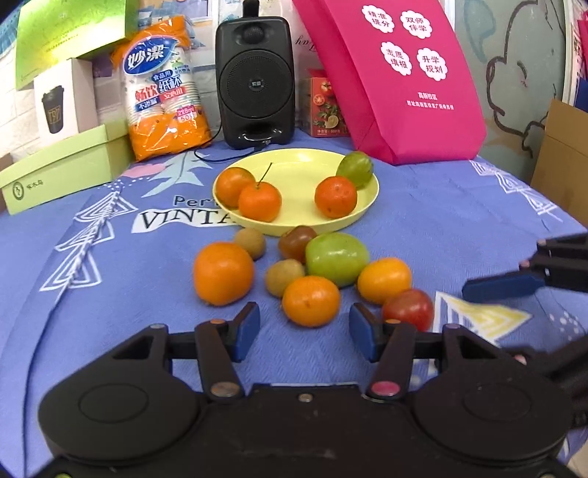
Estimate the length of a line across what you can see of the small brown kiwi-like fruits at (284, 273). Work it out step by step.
Actual span ≈ 2.8 cm
Opposite edges: (267, 290), (298, 261)
Span in pixels = √((298 − 267)² + (290 − 261)²) = 42 px
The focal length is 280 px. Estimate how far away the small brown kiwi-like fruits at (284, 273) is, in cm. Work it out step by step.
Depth = focal length × actual span / span in pixels = 280 × 2.8 / 42 = 18.7 cm
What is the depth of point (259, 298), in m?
0.183
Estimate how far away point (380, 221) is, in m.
0.265
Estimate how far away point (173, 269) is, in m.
0.202
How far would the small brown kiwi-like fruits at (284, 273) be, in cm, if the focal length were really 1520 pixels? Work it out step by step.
Depth = focal length × actual span / span in pixels = 1520 × 2.8 / 42 = 101.3 cm
